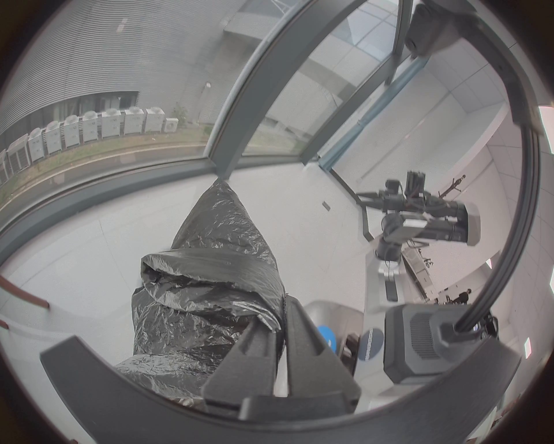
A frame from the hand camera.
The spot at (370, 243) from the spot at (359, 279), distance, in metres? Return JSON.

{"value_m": 0.954}

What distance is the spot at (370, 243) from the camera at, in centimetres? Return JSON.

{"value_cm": 185.2}

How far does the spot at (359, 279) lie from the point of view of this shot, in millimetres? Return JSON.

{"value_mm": 1126}

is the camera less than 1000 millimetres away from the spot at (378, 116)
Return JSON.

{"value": false}

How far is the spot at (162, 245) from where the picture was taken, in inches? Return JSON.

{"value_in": 17.9}

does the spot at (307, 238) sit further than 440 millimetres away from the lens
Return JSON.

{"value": true}

